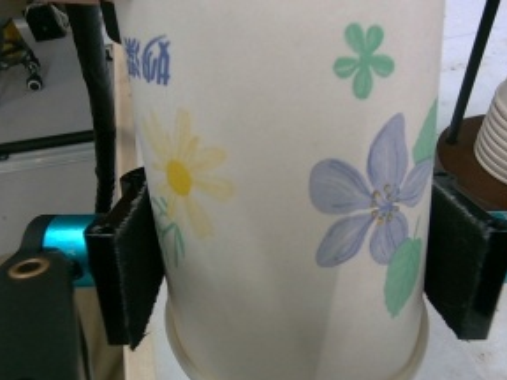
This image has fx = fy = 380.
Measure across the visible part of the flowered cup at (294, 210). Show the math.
True size ~ 5.5 cm
Opposite edges: (154, 210), (426, 210)
Size in the image = 426 - 154 = 272 px
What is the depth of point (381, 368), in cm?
8.1
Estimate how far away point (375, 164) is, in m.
0.064
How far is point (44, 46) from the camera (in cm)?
215.1
